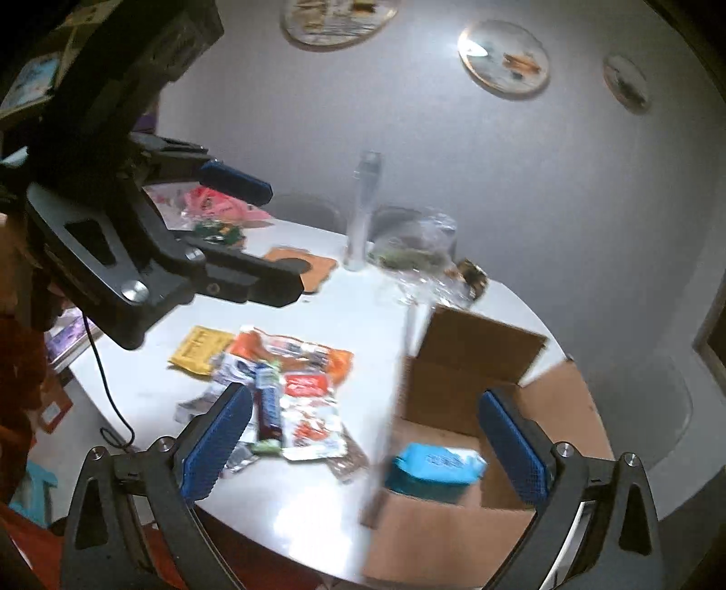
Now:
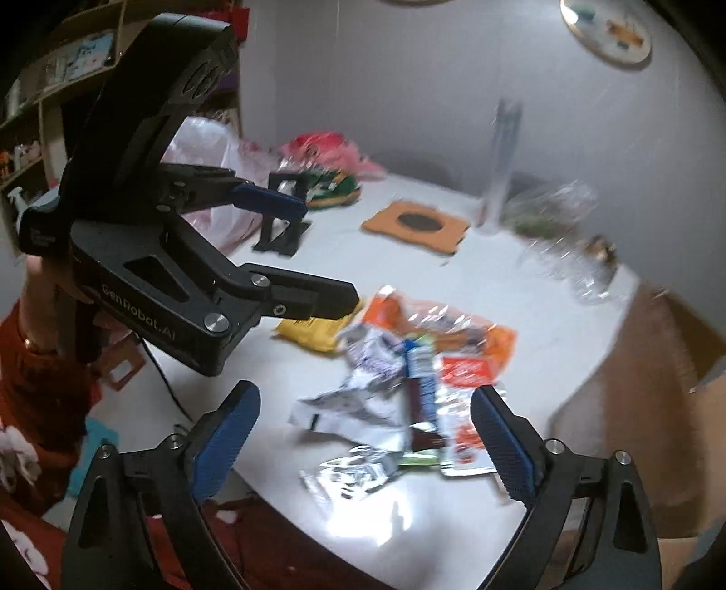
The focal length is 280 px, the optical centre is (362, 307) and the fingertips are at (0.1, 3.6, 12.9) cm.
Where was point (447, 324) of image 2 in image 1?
[294, 351]
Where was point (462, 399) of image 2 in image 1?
[302, 404]
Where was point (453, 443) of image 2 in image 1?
[291, 436]
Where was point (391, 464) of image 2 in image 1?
[249, 451]
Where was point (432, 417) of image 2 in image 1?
[273, 416]
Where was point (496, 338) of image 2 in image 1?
[335, 359]
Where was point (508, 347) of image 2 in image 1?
[345, 366]
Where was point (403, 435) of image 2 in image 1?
[255, 431]
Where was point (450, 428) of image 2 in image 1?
[291, 425]
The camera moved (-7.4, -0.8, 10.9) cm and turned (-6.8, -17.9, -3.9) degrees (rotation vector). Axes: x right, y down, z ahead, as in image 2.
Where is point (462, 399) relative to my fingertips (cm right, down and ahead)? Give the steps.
In image 1: (302, 404)
Lens distortion: too large to triangulate
Depth by eye ≈ 24.9 cm
Right of the camera ≈ 9.7 cm
Down from the camera ≈ 8.9 cm
From the fingertips = (right, down, depth) − fingertips = (9.7, 8.9, 24.9) − (0.1, 3.6, 12.9) = (9.6, 5.3, 12.0) cm
Between the fingers? no
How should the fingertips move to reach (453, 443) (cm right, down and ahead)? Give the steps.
In image 1: (291, 436)
Lens distortion: too large to triangulate
Depth by eye ≈ 21.3 cm
Right of the camera ≈ 7.8 cm
Down from the camera ≈ 11.8 cm
From the fingertips = (right, down, depth) − fingertips = (7.8, 11.8, 21.3) − (0.1, 3.6, 12.9) = (7.7, 8.2, 8.4) cm
Between the fingers? no
